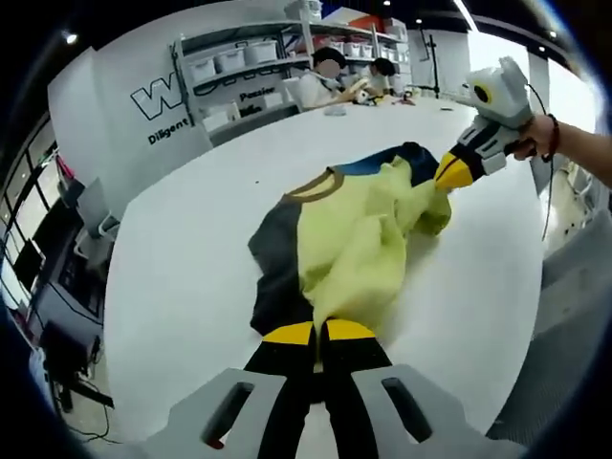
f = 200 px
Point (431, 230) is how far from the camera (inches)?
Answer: 10.1 in
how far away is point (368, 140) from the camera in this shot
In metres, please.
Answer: 0.558 m
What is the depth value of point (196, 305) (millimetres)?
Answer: 236 mm
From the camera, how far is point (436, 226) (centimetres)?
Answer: 24.7 cm
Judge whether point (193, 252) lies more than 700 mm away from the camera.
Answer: no
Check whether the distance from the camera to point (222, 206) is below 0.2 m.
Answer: no
